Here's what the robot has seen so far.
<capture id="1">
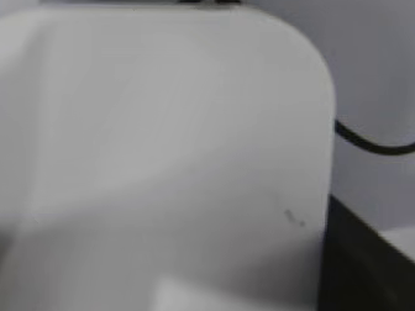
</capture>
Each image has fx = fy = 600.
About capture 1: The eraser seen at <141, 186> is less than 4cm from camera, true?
no
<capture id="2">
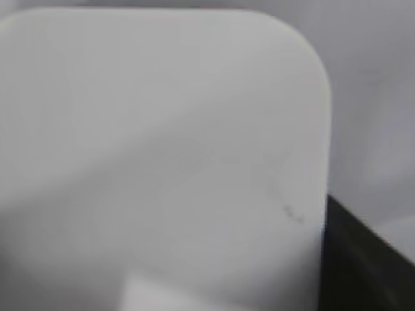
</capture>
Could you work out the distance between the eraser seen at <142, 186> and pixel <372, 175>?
around 6.3cm
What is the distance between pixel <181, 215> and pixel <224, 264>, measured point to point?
around 1.1cm
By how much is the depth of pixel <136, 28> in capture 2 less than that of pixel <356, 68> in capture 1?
3.5cm
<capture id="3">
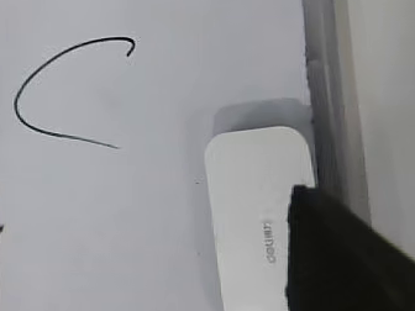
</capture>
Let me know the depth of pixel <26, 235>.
around 39.7cm
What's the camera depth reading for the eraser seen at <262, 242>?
around 35.3cm
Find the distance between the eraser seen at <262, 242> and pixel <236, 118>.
around 8.1cm
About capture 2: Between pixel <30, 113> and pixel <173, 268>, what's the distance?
around 3.5cm
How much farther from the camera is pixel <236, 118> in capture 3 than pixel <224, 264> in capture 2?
28.5cm
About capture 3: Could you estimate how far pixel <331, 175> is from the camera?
around 38.4cm
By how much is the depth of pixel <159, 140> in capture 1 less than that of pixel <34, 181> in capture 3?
29.7cm
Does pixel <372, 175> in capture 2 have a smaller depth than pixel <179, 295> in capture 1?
no
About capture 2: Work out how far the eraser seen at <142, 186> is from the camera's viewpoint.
around 9.9cm
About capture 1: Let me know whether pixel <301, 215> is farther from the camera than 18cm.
no
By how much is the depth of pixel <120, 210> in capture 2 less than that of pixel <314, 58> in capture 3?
28.4cm
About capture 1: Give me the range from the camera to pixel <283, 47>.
around 9.8cm
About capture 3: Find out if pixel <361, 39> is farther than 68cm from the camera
no
